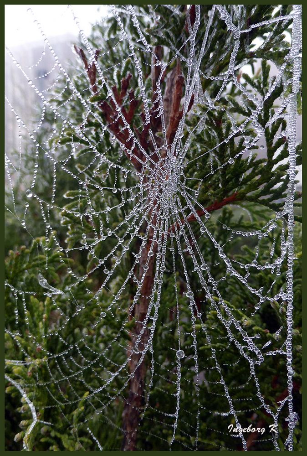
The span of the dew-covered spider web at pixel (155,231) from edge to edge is 14.7 cm.
